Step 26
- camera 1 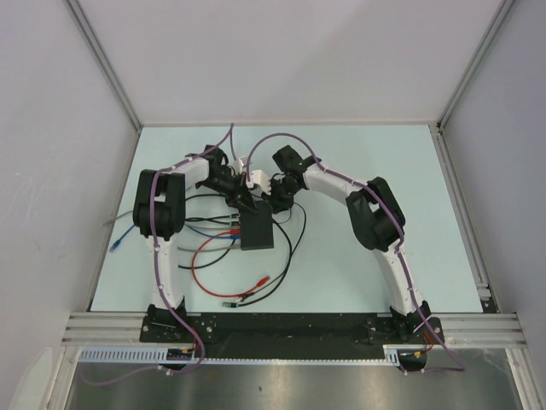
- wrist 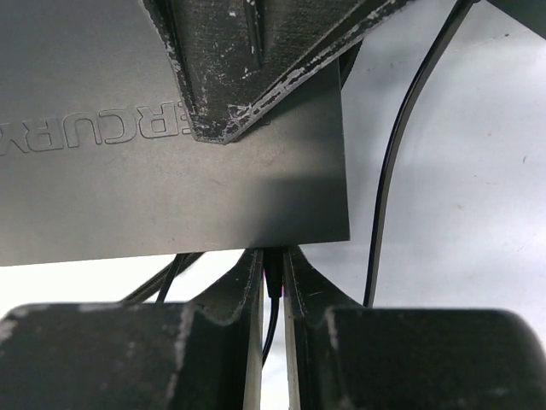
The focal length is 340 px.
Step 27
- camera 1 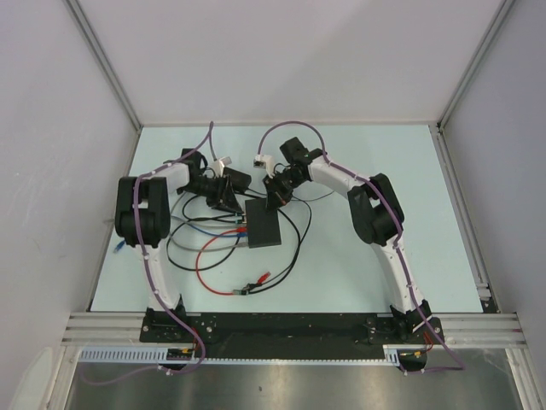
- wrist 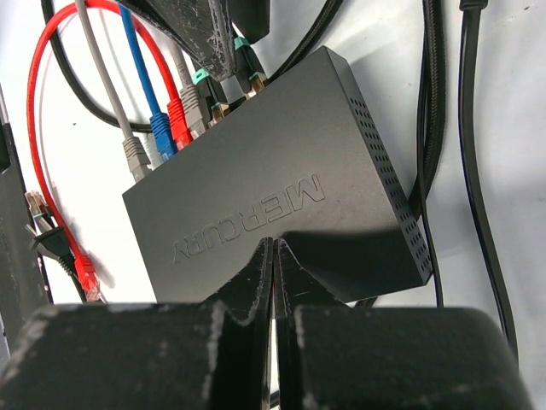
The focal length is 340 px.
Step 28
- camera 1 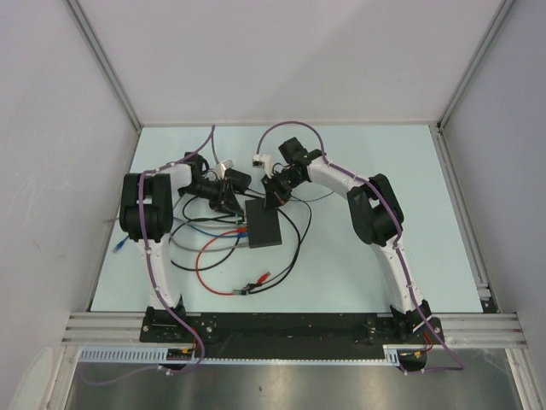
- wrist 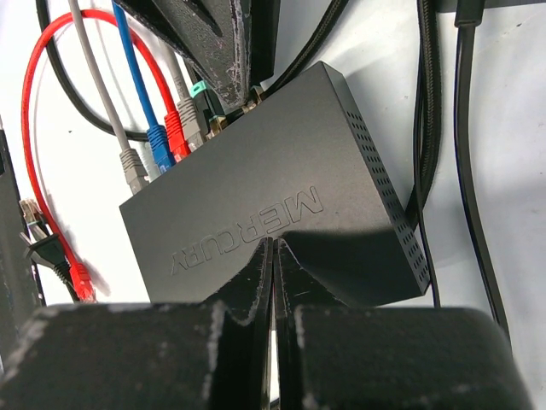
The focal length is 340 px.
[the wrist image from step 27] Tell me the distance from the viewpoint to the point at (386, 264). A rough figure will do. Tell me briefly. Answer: About 5 in.
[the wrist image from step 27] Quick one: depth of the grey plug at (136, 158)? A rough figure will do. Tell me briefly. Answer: 8 in, roughly.
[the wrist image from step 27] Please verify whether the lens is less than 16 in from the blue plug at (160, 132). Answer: yes
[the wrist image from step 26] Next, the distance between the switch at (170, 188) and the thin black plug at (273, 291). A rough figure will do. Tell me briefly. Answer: About 2 in, straight-line.
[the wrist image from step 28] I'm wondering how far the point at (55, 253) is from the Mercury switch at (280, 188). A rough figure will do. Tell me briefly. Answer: My estimate is 10 in.
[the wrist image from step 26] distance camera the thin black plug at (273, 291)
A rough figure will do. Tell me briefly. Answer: 5 in from the camera.
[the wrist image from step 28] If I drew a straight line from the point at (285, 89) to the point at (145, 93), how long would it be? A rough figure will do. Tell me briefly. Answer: Best guess: 5 in.
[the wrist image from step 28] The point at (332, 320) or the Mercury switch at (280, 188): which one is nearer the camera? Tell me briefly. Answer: the point at (332, 320)
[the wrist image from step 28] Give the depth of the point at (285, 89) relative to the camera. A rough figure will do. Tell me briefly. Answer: That's 6 in.
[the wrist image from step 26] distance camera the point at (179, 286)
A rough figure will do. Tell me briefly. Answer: Depth: 6 in.
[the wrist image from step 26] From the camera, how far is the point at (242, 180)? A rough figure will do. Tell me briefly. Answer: Roughly 5 in from the viewpoint.
